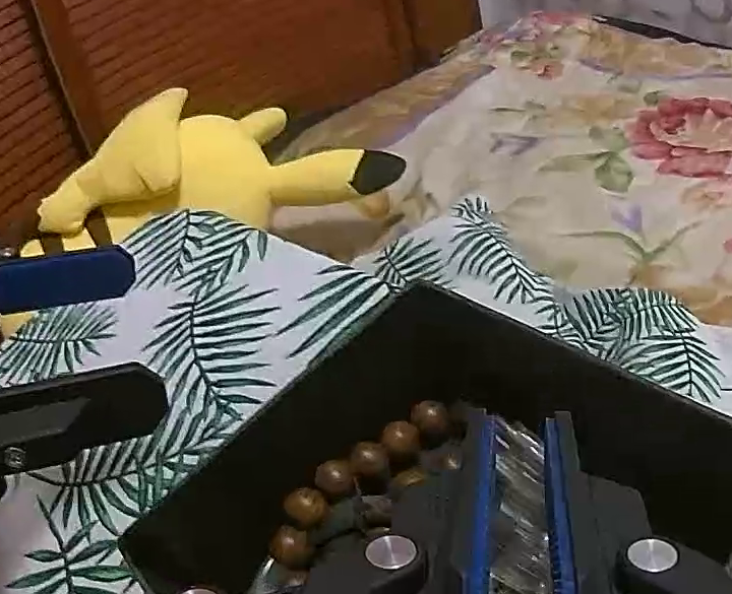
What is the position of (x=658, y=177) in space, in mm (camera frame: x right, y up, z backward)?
(400, 168, -789)

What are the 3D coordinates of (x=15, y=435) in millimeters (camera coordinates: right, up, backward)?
(-78, -29, -119)

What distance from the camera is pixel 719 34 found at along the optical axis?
160.6cm

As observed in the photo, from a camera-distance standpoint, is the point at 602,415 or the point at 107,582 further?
the point at 107,582

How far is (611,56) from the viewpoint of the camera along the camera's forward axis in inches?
44.36

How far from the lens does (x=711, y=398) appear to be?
468 millimetres

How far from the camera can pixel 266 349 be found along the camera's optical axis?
29.5cm

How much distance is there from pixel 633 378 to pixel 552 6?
221.4cm

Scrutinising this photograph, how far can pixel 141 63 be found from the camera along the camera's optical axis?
0.93 metres

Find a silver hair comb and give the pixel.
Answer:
(520,487)

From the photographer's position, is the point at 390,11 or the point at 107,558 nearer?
the point at 107,558

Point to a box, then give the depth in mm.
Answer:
(674, 448), 145 mm

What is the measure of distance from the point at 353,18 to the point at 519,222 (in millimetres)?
664

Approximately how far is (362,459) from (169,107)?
623 mm

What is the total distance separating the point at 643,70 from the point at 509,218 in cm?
56.2

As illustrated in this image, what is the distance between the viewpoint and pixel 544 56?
116.5 centimetres

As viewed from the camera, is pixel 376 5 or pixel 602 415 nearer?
pixel 602 415

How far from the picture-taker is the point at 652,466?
6.10 inches

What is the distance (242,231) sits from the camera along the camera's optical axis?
38.6 centimetres
